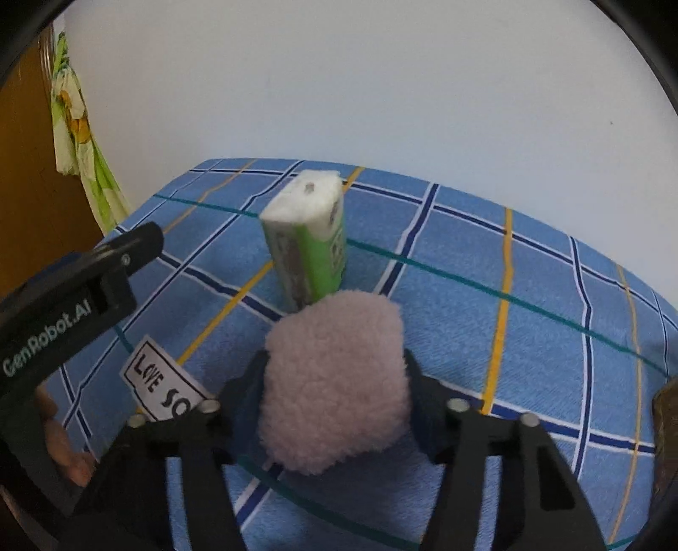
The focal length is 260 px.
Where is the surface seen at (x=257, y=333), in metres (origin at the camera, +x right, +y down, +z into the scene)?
(-0.051, 0.030, 0.163)

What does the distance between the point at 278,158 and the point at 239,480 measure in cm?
36.8

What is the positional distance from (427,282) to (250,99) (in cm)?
32.8

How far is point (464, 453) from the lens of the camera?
56 millimetres

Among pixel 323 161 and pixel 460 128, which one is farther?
pixel 323 161

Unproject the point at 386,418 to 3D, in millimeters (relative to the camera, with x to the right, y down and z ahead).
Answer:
(20, 51, 90)

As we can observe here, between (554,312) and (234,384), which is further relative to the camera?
(554,312)

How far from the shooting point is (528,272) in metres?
0.173

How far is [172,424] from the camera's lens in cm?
6.6

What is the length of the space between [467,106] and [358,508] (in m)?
0.319

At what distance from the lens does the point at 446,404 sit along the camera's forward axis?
7.7 cm

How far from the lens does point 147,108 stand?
328 mm

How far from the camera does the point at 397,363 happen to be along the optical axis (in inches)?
4.01

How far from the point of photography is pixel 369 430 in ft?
0.294

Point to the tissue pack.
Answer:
[307, 237]

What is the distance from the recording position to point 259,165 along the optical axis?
326 mm

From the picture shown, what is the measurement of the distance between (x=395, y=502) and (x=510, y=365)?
10.5 cm

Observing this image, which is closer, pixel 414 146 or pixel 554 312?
pixel 554 312
